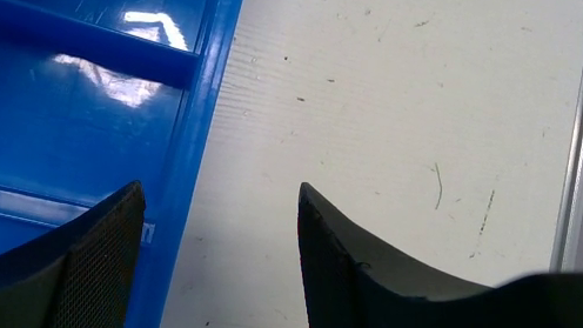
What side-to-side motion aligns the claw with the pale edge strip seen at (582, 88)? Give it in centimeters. That's 23.5 cm right.
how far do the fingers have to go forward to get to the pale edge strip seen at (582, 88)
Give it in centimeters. The pale edge strip seen at (582, 88) is 14.0 cm ahead.
